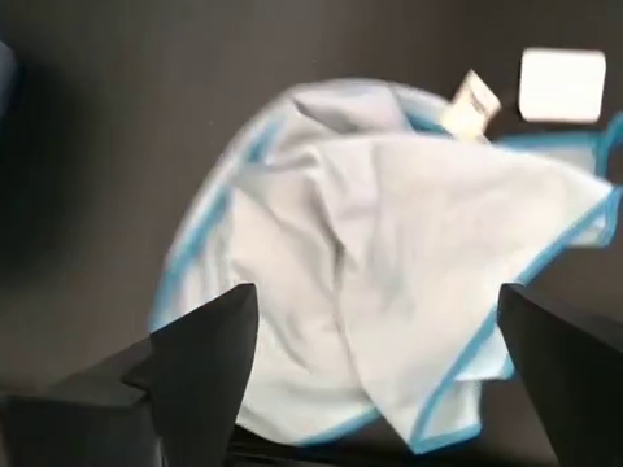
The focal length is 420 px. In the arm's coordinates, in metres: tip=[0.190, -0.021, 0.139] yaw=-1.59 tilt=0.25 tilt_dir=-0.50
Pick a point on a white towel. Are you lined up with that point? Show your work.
White towel: pixel (377, 218)
Where the gripper would land: (336, 250)
Error right in the picture ≈ 0.021 m
Error up in the picture ≈ 0.016 m
Picture right, in the arm's axes = (cos(yaw), sin(yaw)) = (cos(-1.59), sin(-1.59)) = (-0.019, -1.000)
Picture up, in the arm's axes = (-sin(yaw), cos(yaw)) = (1.000, -0.019)
Move = error right · picture right + error up · picture up = 0.021 · (-0.019, -1.000) + 0.016 · (1.000, -0.019) = (0.016, -0.021) m
New position = tip + move = (0.190, -0.021) + (0.016, -0.021) = (0.206, -0.042) m
Distance to move = √(0.016² + (-0.021)²) = 0.026 m
Lined up (within 0.02 m)? 0.026 ≥ 0.02, so no
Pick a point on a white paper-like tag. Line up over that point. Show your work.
White paper-like tag: pixel (471, 110)
Where the gripper would land: (336, 250)
Error right in the picture ≈ 0.082 m
Error up in the picture ≈ 0.076 m
Picture right, in the arm's axes = (cos(yaw), sin(yaw)) = (cos(-1.59), sin(-1.59)) = (-0.019, -1.000)
Picture up, in the arm's axes = (-sin(yaw), cos(yaw)) = (1.000, -0.019)
Move = error right · picture right + error up · picture up = 0.082 · (-0.019, -1.000) + 0.076 · (1.000, -0.019) = (0.074, -0.083) m
New position = tip + move = (0.190, -0.021) + (0.074, -0.083) = (0.264, -0.104) m
Distance to move = √(0.074² + (-0.083)²) = 0.111 m
Lined up before the move (within 0.02 m)? 0.111 ≥ 0.02, so no
